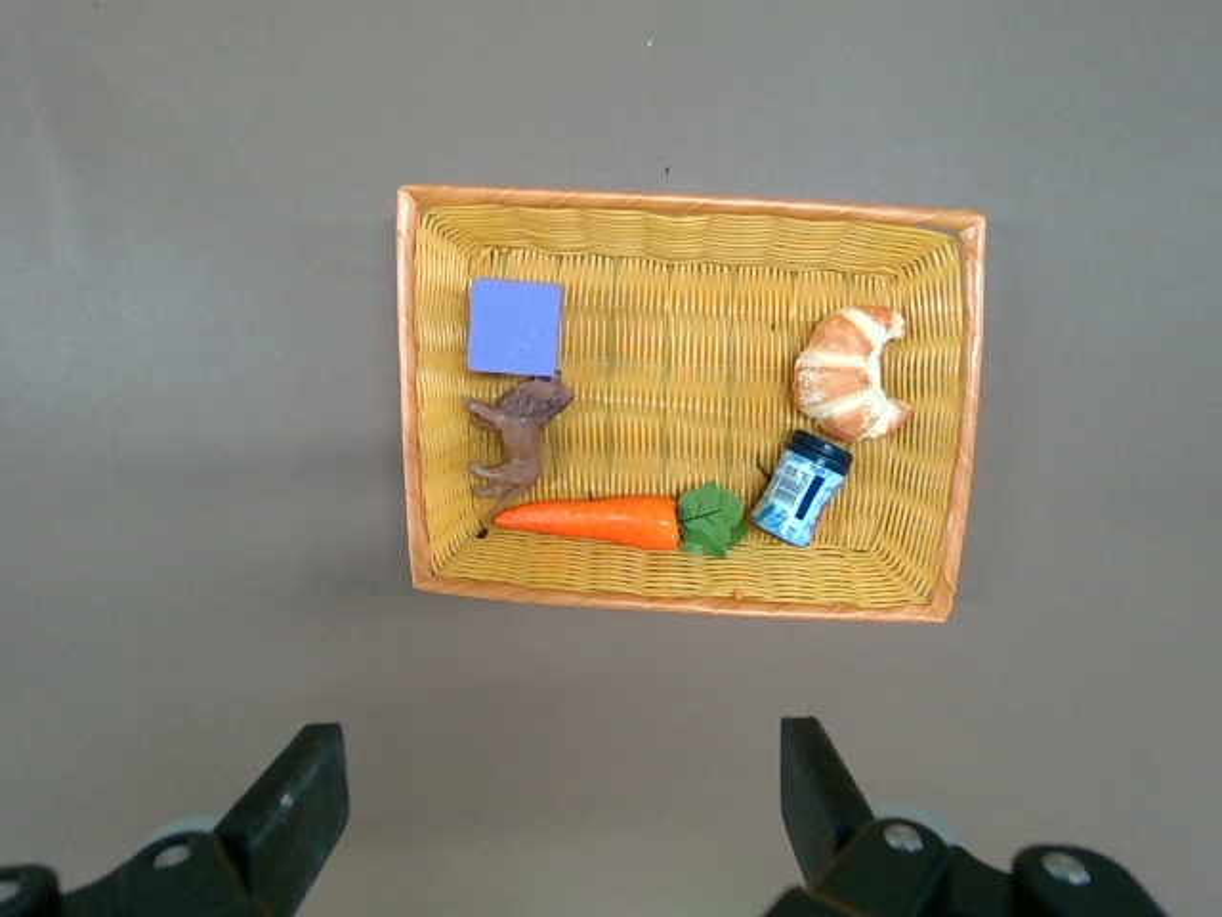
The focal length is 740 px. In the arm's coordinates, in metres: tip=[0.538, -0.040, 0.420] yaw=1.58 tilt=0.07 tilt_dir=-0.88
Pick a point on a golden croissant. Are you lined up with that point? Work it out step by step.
Golden croissant: pixel (848, 373)
Going straight down, the gripper lands at: (625, 453)
Gap right in the picture ≈ 0.158 m
Gap up in the picture ≈ 0.062 m
Picture right, in the arm's axes = (cos(yaw), sin(yaw)) = (cos(1.58), sin(1.58)) = (-0.009, 1.000)
Picture up, in the arm's axes = (-sin(yaw), cos(yaw)) = (-1.000, -0.009)
Move = gap right × picture right + gap up × picture up = 0.158 × (-0.009, 1.000) + 0.062 × (-1.000, -0.009) = (-0.063, 0.157) m
Target = tip + move = (0.538, -0.040) + (-0.063, 0.157) = (0.475, 0.117) m
Length of the move = √((-0.063)² + 0.157²) = 0.169 m
Lined up (within 0.02 m)? 0.169 ≥ 0.02, so no
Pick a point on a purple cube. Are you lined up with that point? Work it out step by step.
Purple cube: pixel (514, 327)
Going straight down, the gripper lands at: (625, 453)
Gap right in the picture ≈ -0.071 m
Gap up in the picture ≈ 0.096 m
Picture right, in the arm's axes = (cos(yaw), sin(yaw)) = (cos(1.58), sin(1.58)) = (-0.009, 1.000)
Picture up, in the arm's axes = (-sin(yaw), cos(yaw)) = (-1.000, -0.009)
Move = gap right × picture right + gap up × picture up = -0.071 × (-0.009, 1.000) + 0.096 × (-1.000, -0.009) = (-0.095, -0.072) m
Target = tip + move = (0.538, -0.040) + (-0.095, -0.072) = (0.443, -0.112) m
Length of the move = √((-0.095)² + (-0.072)²) = 0.119 m
Lined up (within 0.02 m)? 0.119 ≥ 0.02, so no
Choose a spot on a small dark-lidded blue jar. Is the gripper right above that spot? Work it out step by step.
Small dark-lidded blue jar: pixel (800, 491)
Going straight down, the gripper lands at: (625, 453)
Gap right in the picture ≈ 0.127 m
Gap up in the picture ≈ -0.022 m
Picture right, in the arm's axes = (cos(yaw), sin(yaw)) = (cos(1.58), sin(1.58)) = (-0.009, 1.000)
Picture up, in the arm's axes = (-sin(yaw), cos(yaw)) = (-1.000, -0.009)
Move = gap right × picture right + gap up × picture up = 0.127 × (-0.009, 1.000) + (-0.022) × (-1.000, -0.009) = (0.021, 0.127) m
Target = tip + move = (0.538, -0.040) + (0.021, 0.127) = (0.559, 0.087) m
Length of the move = √(0.021² + 0.127²) = 0.129 m
Lined up (within 0.02 m)? 0.129 ≥ 0.02, so no
